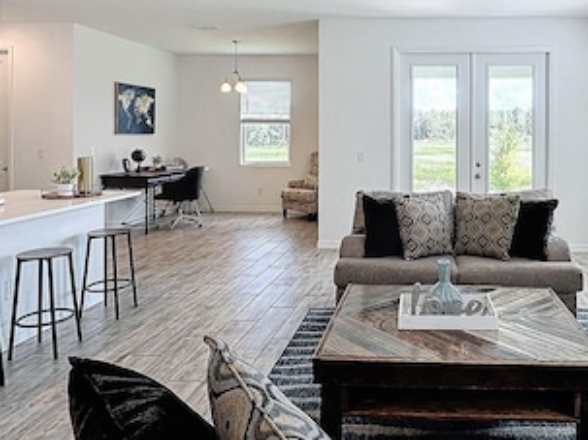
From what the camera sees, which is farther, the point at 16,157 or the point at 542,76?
the point at 16,157

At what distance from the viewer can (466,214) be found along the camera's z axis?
157 inches

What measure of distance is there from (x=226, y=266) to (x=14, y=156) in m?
3.48

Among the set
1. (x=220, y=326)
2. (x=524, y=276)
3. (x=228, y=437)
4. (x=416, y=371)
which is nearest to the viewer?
(x=228, y=437)

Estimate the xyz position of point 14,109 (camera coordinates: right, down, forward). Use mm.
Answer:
(-3307, -1422, 7701)

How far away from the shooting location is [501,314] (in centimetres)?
276

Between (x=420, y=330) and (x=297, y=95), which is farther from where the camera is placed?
(x=297, y=95)

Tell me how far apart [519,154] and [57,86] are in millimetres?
5578

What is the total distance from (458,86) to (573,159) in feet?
4.90

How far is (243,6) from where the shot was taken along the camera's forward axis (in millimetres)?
5793

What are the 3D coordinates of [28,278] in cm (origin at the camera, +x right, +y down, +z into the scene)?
(-168, 33, 432)

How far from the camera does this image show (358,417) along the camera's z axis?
2.60 metres

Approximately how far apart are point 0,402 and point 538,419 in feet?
8.40

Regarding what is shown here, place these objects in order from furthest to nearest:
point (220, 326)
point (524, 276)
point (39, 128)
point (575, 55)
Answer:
point (39, 128) → point (575, 55) → point (220, 326) → point (524, 276)

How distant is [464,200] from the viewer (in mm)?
4069

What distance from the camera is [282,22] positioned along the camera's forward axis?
21.6 ft

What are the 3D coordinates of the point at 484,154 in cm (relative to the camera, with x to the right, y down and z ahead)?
(208, -71, 598)

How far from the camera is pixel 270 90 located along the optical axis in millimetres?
9691

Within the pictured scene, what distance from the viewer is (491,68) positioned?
583 centimetres

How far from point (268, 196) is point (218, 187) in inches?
34.2

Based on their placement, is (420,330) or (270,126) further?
(270,126)

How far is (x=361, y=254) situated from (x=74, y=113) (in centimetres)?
490

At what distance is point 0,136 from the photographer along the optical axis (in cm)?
787
